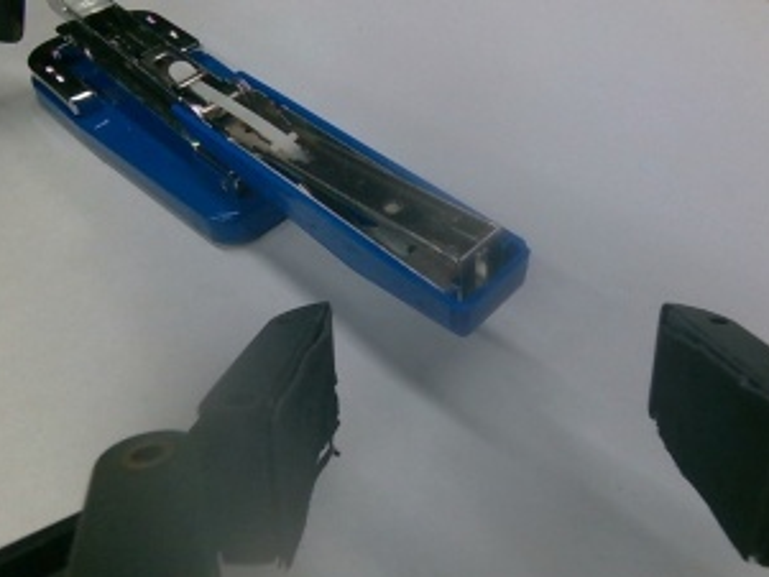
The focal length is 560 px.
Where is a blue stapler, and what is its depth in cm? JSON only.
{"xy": [246, 162], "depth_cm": 14.8}
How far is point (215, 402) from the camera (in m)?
0.07
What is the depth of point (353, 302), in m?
0.16
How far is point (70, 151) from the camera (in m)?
0.20
